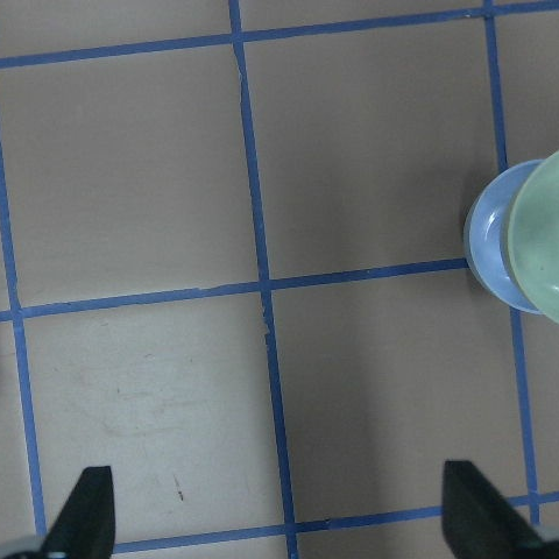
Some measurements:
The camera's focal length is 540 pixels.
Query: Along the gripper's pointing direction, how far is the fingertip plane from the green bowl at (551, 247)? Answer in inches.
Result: Something like 13.1 inches.
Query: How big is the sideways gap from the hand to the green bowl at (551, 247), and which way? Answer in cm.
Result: 27.0 centimeters right or so.
